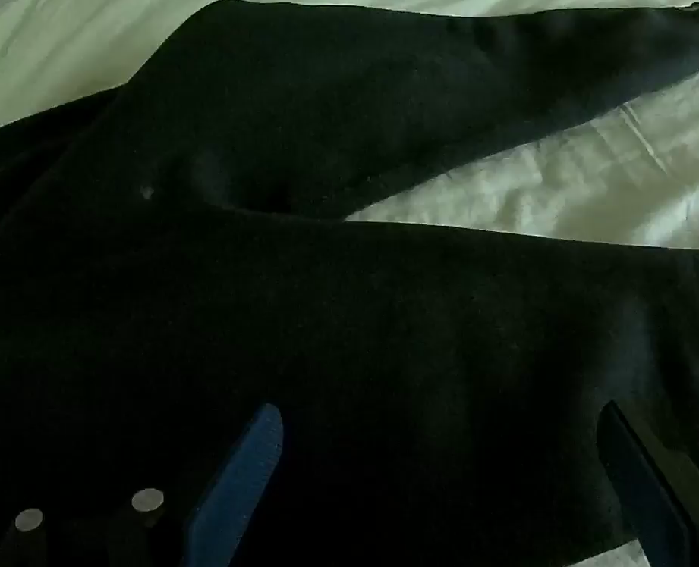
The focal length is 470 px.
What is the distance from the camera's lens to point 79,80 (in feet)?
0.915

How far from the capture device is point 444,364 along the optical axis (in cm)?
18.3

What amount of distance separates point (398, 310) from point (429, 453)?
0.059m

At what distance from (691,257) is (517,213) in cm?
10.2

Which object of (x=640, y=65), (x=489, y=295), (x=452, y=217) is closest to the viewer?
(x=489, y=295)

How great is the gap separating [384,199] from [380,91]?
3.03 inches

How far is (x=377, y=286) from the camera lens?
197 mm

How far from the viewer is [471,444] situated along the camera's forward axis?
16.8 cm

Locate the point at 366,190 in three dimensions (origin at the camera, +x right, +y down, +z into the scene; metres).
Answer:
(0.008, -0.048, 0.243)

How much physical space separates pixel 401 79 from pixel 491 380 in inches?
7.65

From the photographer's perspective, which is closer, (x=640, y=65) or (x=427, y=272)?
(x=427, y=272)

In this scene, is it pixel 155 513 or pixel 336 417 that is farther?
pixel 336 417

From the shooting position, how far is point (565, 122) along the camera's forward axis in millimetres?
270

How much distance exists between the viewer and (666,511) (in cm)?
6.7

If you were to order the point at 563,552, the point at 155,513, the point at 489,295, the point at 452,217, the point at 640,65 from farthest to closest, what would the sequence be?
the point at 640,65, the point at 452,217, the point at 489,295, the point at 563,552, the point at 155,513

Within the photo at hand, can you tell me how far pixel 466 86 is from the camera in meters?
0.280

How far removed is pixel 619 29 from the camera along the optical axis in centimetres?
30.0

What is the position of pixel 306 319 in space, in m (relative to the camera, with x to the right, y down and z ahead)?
(-0.017, 0.014, 0.189)

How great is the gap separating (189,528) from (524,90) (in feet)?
1.002

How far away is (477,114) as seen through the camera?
0.269m

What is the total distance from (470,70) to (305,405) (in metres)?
0.241

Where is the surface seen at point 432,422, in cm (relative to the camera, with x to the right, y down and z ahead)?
(3.1, 5.3, 17.2)

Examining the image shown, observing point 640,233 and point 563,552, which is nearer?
point 563,552
